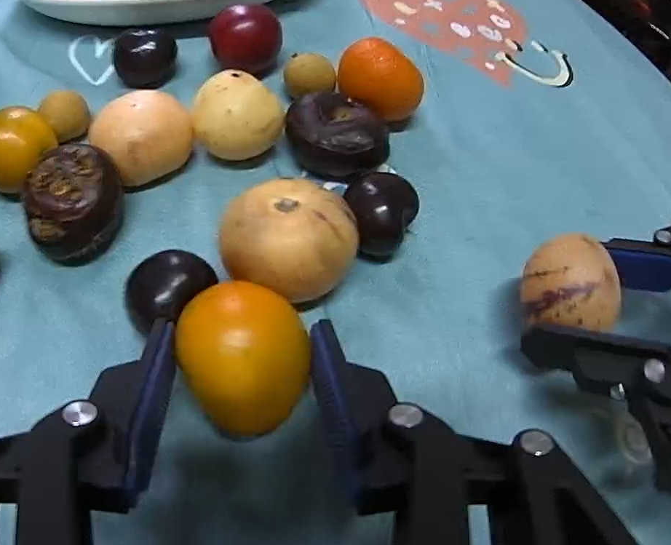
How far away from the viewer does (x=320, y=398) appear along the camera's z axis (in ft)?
0.346

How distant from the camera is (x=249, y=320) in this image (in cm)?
11.0

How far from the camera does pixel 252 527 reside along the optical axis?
0.374ft

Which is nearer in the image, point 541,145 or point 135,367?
point 135,367

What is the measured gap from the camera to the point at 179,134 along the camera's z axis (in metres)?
0.165

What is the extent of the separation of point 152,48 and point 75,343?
15.3cm

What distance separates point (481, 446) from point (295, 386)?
5.2 cm

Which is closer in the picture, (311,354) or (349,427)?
(349,427)

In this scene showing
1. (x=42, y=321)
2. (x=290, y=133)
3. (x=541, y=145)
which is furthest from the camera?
(x=541, y=145)

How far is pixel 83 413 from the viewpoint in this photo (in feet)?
0.234

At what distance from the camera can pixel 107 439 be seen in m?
0.071

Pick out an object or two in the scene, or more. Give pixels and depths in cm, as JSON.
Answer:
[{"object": "orange fruit", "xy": [241, 353], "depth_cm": 10.5}]

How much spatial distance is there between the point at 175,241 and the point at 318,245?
0.060 meters

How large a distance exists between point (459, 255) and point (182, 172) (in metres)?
0.122

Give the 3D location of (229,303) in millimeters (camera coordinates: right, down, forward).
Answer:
(-27, 8, 112)

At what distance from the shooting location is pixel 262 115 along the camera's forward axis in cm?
16.8

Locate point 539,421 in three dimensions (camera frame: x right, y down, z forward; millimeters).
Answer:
(78, 56, 149)

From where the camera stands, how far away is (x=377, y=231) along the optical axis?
0.161 metres
